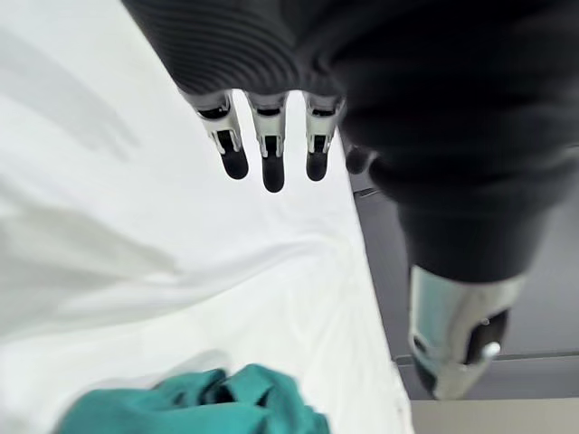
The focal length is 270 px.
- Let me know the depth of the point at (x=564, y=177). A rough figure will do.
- 6 centimeters
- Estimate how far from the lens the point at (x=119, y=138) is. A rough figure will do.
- 27 centimeters
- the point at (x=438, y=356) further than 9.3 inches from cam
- no
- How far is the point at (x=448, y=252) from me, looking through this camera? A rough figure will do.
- 10 centimeters
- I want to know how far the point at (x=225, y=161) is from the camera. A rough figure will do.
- 17 centimeters
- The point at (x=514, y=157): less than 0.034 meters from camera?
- no
